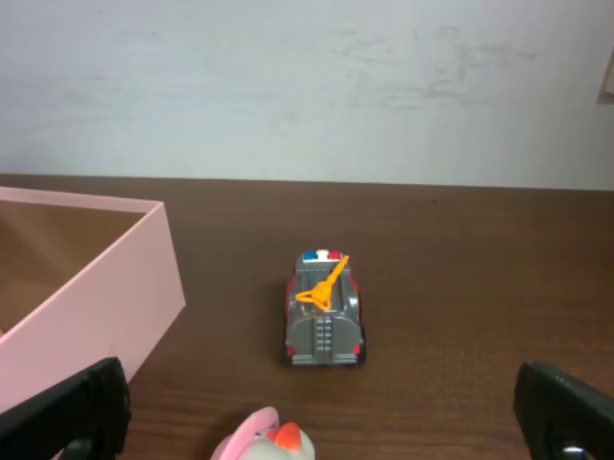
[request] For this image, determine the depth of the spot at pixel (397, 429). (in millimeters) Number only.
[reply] 266
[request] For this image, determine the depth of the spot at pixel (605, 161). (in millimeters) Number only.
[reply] 567
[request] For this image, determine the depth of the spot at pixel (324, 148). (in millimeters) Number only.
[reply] 600
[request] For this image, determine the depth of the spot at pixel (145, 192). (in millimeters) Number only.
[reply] 601
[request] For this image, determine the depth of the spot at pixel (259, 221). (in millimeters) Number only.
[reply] 518
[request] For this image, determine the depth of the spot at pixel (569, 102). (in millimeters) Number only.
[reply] 532
